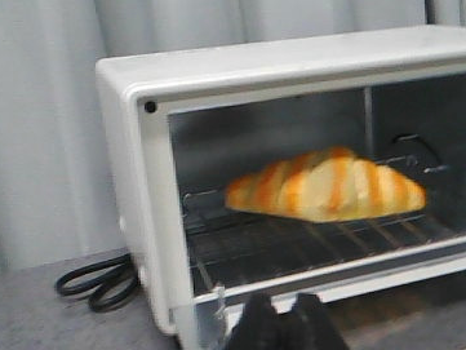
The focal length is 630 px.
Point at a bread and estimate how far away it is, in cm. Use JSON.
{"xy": [323, 185], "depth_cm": 46.3}
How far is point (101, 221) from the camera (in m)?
0.661
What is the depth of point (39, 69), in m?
0.605
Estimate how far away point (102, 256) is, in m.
0.660
